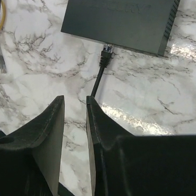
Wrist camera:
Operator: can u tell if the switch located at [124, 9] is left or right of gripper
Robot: Right
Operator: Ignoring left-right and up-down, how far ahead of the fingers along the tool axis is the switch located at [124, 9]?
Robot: 15.4 cm
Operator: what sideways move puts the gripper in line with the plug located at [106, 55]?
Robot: Right: 3.9 cm
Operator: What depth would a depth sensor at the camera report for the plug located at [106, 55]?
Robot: 29.1 cm
